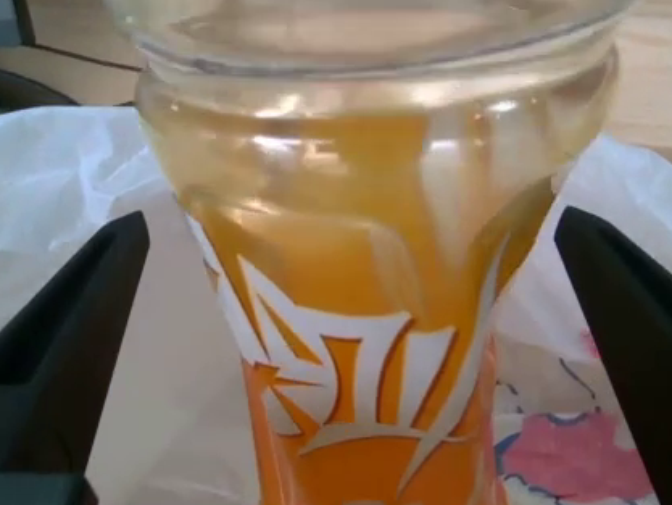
1. depth of pixel column 12, row 415
Measure in inches. Tell me briefly.
Maybe 2.7 in.
2. Pixel column 78, row 142 or pixel column 163, row 368: which one is nearer the camera? Answer in a sentence.
Pixel column 78, row 142 is closer.
3. What distance is there between pixel column 645, row 287 and pixel column 168, row 410? Measure in inches. Tell me briefly.
About 6.0 in, straight-line.
